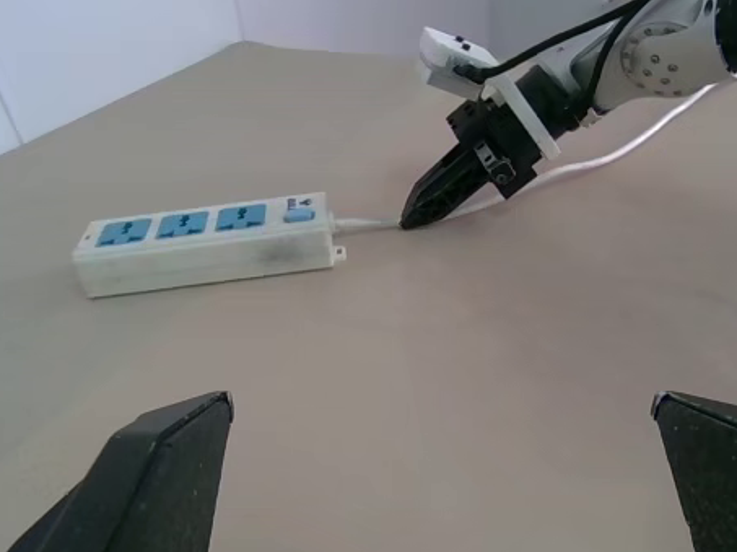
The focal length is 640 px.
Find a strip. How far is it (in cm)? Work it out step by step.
Pixel: (205, 243)
Edges: (74, 262), (332, 229)
Apparent size = √((332 − 74)² + (262 − 229)²) = 260 px
Physical size ≈ 17.2 cm
Distance = focal length × physical size / apparent size = 640 × 17.2 / 260 = 42.3 cm
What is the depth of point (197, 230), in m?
0.434
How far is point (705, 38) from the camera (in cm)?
34.9
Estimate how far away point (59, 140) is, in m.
0.702
